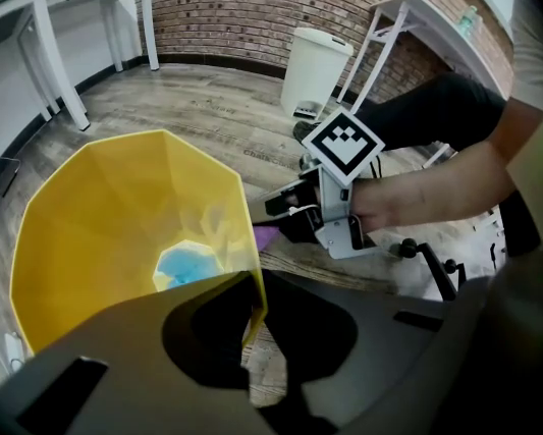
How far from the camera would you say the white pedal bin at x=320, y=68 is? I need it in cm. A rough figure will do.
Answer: approximately 46 centimetres
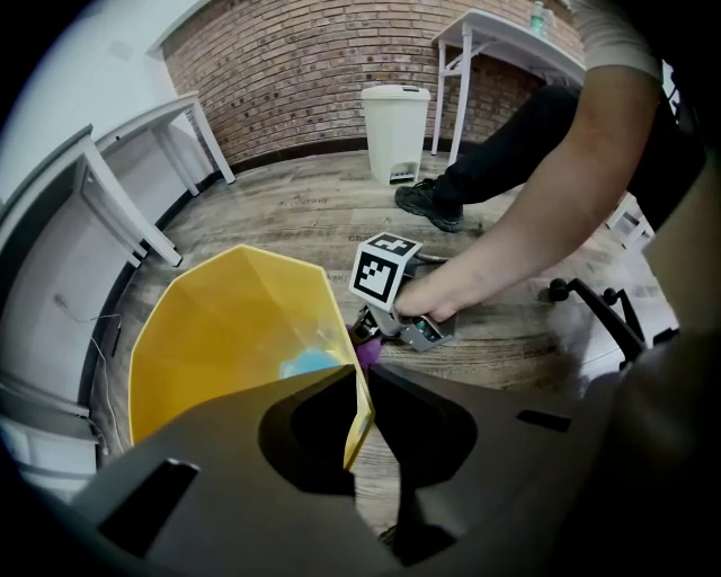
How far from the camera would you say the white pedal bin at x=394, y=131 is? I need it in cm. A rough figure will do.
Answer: approximately 52 centimetres
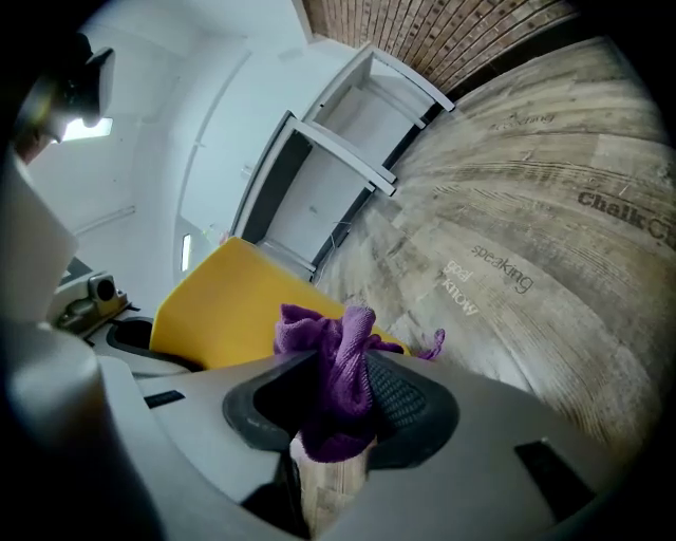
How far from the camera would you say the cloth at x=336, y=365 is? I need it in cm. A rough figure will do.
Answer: approximately 10 centimetres
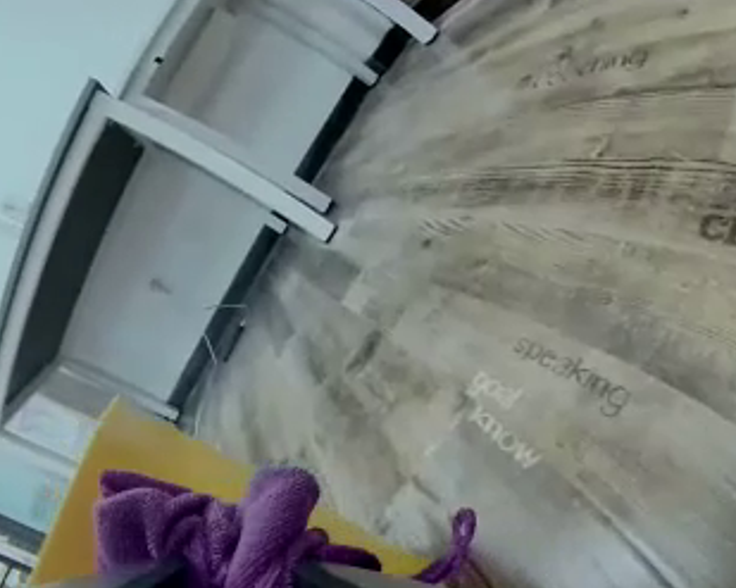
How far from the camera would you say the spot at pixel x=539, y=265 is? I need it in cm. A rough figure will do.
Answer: approximately 39 centimetres
